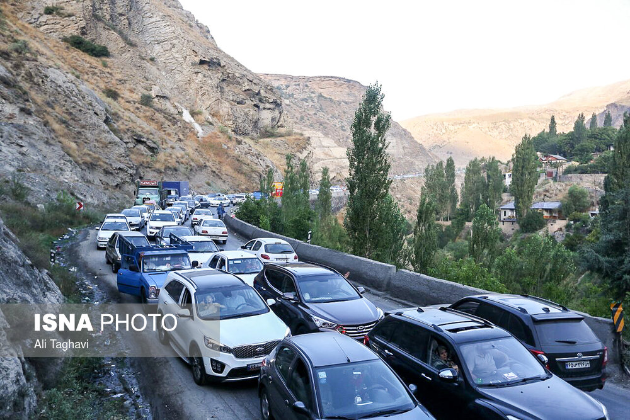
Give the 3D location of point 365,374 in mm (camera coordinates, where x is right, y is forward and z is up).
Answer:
(614, 5773, -1990)

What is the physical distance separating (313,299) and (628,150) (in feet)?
147

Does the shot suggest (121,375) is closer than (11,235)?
Yes

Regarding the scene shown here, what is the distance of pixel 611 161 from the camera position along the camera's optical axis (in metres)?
45.1

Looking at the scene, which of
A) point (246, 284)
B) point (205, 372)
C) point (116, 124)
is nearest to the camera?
point (205, 372)

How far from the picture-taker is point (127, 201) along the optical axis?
1812 inches

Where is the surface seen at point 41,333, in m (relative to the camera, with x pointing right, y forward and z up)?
(-4.57, 7.96, -2.06)

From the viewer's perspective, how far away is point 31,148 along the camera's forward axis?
37.1 m

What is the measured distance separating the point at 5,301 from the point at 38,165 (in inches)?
1291

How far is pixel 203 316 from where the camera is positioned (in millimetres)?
8688

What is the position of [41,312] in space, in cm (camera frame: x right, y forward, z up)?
(-495, 865, -185)

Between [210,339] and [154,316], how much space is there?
4512mm

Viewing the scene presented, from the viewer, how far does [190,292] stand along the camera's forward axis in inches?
365

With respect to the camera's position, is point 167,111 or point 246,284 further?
point 167,111

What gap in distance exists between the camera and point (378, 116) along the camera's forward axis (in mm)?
20375

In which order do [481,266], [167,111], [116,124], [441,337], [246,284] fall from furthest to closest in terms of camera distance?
1. [167,111]
2. [116,124]
3. [481,266]
4. [246,284]
5. [441,337]

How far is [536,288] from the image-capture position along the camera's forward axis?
16.1 m

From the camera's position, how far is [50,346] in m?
7.92

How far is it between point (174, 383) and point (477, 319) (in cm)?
524

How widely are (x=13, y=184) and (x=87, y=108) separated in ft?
79.4

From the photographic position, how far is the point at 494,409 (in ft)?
18.3

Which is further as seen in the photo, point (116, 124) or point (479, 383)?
point (116, 124)

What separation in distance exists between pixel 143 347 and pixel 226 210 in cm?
4124
